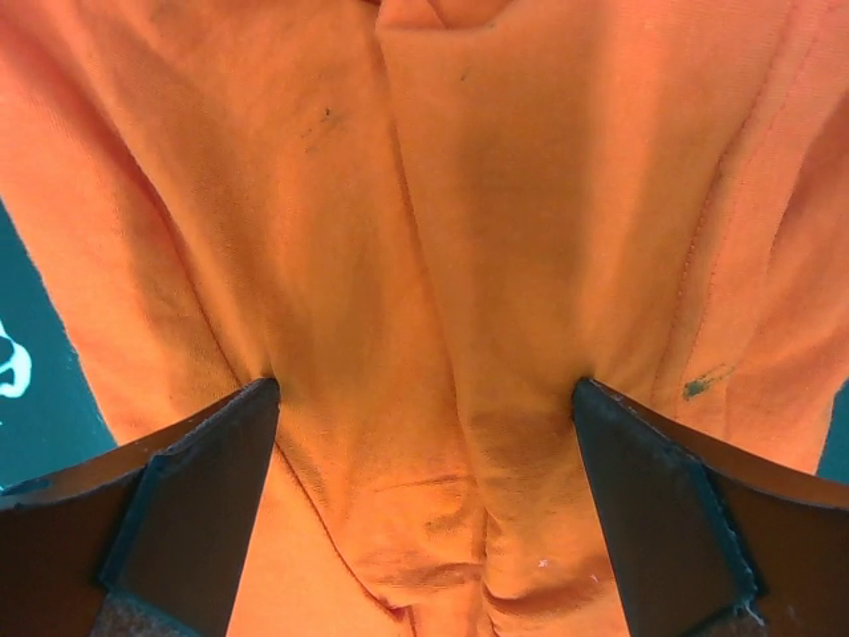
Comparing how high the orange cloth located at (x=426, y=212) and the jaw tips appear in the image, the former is higher.
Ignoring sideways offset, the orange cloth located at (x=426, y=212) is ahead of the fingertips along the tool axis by 0.021 metres.
